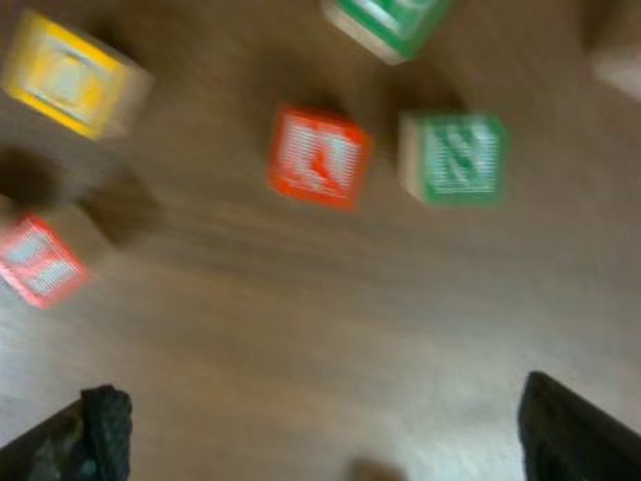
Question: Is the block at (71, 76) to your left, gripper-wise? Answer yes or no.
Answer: Yes.

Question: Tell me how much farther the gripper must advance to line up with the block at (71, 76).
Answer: That'd be 9.7 centimetres.

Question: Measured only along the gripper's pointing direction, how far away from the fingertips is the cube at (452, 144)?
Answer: Roughly 9.5 centimetres.

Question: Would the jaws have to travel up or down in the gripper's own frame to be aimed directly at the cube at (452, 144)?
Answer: Move the gripper up.

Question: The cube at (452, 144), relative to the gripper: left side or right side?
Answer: The answer is right.

